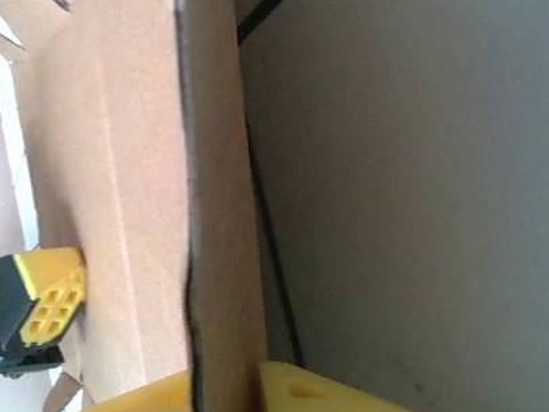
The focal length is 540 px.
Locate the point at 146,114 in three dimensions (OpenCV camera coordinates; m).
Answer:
(-0.046, -0.032, 0.187)

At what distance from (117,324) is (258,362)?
21.0 centimetres

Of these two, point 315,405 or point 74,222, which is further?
point 74,222

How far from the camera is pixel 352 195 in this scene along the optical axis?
0.333 ft

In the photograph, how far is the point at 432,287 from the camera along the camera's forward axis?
0.09 metres

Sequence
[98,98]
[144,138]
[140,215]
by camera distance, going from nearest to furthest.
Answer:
1. [144,138]
2. [140,215]
3. [98,98]

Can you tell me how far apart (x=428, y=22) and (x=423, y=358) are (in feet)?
0.18

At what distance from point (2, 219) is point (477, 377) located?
2.717 feet

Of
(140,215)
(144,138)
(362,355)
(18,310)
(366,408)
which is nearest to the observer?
(366,408)

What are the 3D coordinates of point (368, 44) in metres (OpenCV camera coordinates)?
(0.016, -0.027, 0.091)

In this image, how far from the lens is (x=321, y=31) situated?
3.98 inches

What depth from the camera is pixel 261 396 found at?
0.08m

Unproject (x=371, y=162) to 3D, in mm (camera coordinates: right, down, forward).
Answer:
(17, -8, 96)

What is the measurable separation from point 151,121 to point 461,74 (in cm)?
12.6

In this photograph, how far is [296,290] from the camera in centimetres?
12.5

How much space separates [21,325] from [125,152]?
0.16m

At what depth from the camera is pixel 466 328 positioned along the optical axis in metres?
0.08

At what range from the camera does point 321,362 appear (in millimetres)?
121

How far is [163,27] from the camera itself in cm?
15.9

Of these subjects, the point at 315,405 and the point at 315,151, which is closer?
the point at 315,405

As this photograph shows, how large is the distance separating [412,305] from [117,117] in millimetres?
161

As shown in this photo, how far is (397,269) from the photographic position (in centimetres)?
9.5

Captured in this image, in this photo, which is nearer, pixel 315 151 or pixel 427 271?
pixel 427 271
